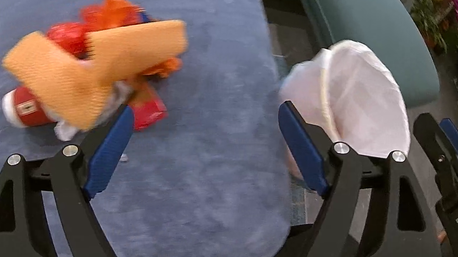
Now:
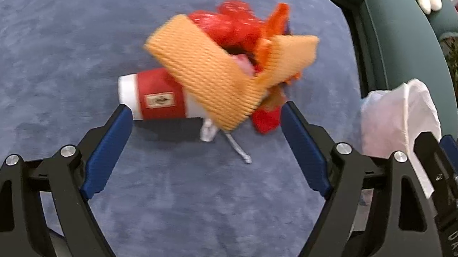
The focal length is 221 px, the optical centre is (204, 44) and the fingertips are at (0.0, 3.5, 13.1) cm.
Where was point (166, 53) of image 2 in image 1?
[14, 67]
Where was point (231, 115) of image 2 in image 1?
[79, 114]
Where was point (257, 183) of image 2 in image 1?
[138, 181]
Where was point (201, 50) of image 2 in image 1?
[45, 60]
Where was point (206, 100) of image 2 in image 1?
[51, 103]
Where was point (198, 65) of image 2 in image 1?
[40, 73]
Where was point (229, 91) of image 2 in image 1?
[71, 92]
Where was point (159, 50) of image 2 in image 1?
[10, 66]
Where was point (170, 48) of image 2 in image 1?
[18, 63]
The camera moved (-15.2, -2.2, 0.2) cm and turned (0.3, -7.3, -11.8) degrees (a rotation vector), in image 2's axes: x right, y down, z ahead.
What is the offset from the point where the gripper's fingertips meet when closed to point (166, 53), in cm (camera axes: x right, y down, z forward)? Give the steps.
Match in image 1: (14, 67)
Lens distortion: too large to triangulate
Depth: about 20.0 cm
Right of the camera = (x - centre x) * depth / focal length = (166 - 204) * 20.0 / 221 = -3.4 cm
Down from the camera = (y - centre y) * depth / focal length = (53 - 44) * 20.0 / 221 = 0.8 cm
From the fingertips = (right, down, depth) - fingertips = (-3.4, 0.8, 20.0) - (0.0, 3.5, 13.1) = (-3.4, -2.7, 6.9) cm
Between the fingers? no
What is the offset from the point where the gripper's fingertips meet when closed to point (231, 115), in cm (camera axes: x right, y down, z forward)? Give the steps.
Match in image 1: (79, 114)
Lens distortion: too large to triangulate
Depth: about 22.1 cm
Right of the camera: about 2.8 cm
Down from the camera: about 7.4 cm
From the fingertips = (right, down, depth) - fingertips = (2.8, 7.4, 22.1) - (0.0, 3.5, 13.1) = (2.8, 3.9, 9.0) cm
Between the fingers? no
